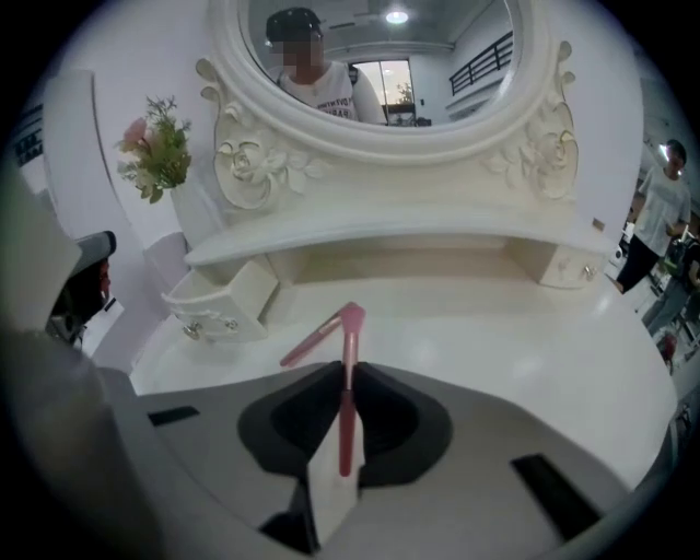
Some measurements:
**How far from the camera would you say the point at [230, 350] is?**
~17.0 cm

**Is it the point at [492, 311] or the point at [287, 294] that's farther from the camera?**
the point at [287, 294]

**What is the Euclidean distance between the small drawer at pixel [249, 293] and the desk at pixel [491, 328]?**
~27.8 cm

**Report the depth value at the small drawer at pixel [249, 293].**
~17.7 cm

